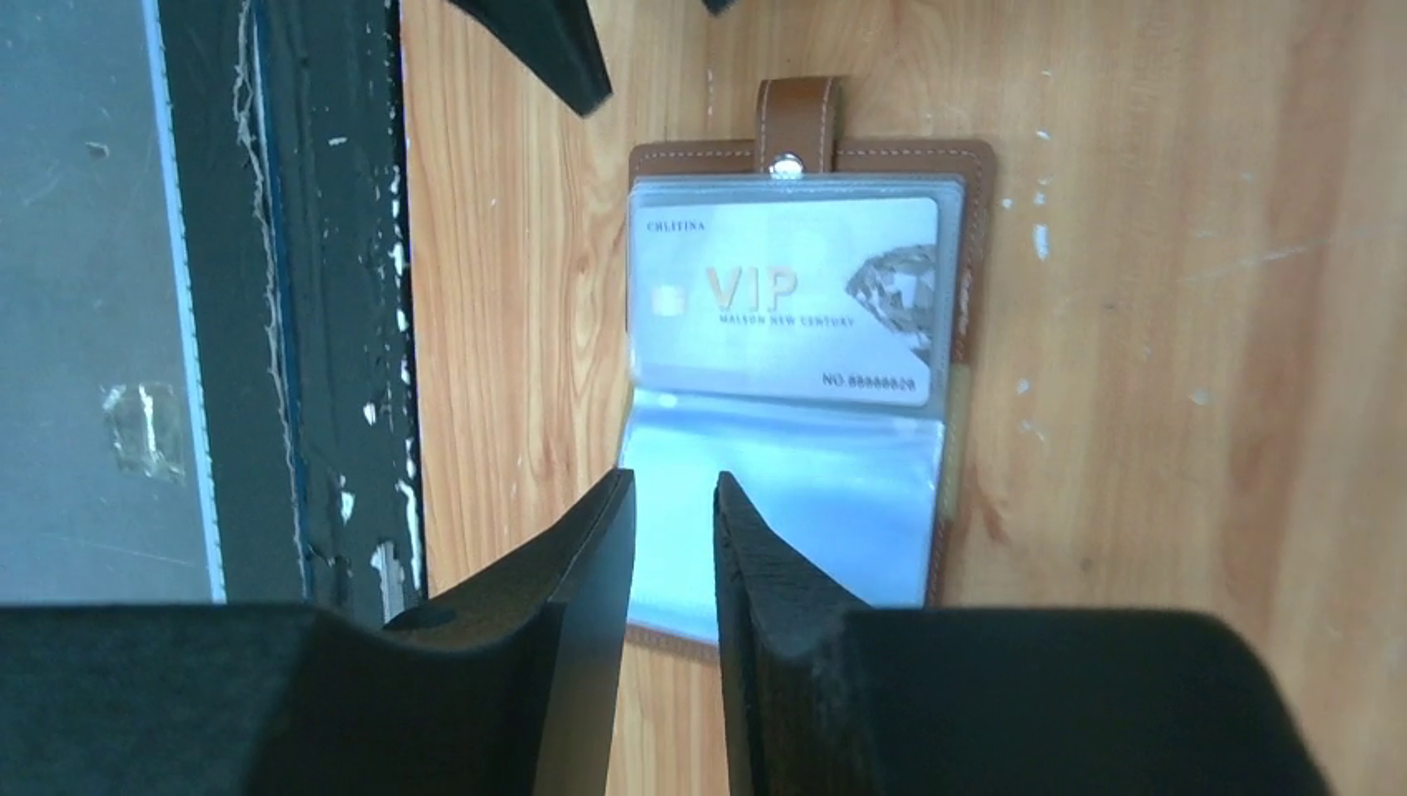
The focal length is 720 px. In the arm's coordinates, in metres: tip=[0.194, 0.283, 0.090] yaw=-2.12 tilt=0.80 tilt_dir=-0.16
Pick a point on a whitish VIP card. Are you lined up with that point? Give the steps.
Whitish VIP card: at (788, 291)
Where the gripper would land if lowered vertically: (757, 431)
Gap right in the picture ≈ 0.009 m
Gap up in the picture ≈ 0.041 m
Picture right, in the arm's axes = (cos(yaw), sin(yaw)) = (cos(-2.12), sin(-2.12)) = (-0.522, -0.853)
Picture up, in the arm's axes = (-sin(yaw), cos(yaw)) = (0.853, -0.522)
Move = gap right · picture right + gap up · picture up = 0.009 · (-0.522, -0.853) + 0.041 · (0.853, -0.522) = (0.030, -0.029) m
Goal = tip + move = (0.194, 0.283) + (0.030, -0.029) = (0.224, 0.254) m
Length of the move = √(0.030² + (-0.029)²) = 0.042 m
Lined up (within 0.02 m)? 0.042 ≥ 0.02, so no
